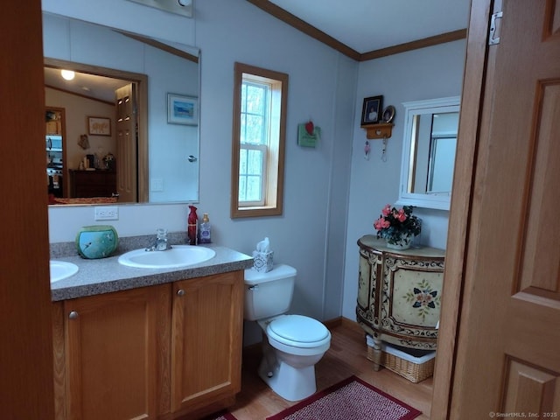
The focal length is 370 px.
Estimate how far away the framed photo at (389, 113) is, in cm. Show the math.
Edge pixels: (389, 105), (389, 123)
Actual size ≈ 14.0 cm
Size in pixels = 123 - 105 = 18 px
Depth = focal length × actual size / size in pixels = 370 × 14.0 / 18 = 287.8 cm
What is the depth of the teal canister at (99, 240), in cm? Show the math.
Edge pixels: (75, 242), (118, 242)
Actual size ≈ 21.6 cm
Size in pixels = 118 - 75 = 43 px
Depth = focal length × actual size / size in pixels = 370 × 21.6 / 43 = 185.9 cm
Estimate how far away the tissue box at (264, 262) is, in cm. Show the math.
Edge pixels: (263, 252), (263, 273)
Actual size ≈ 13.9 cm
Size in pixels = 273 - 252 = 21 px
Depth = focal length × actual size / size in pixels = 370 × 13.9 / 21 = 244.9 cm
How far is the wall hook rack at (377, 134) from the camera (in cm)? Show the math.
Edge pixels: (383, 122), (383, 160)
Actual size ≈ 29.8 cm
Size in pixels = 160 - 122 = 38 px
Depth = focal length × actual size / size in pixels = 370 × 29.8 / 38 = 290.2 cm
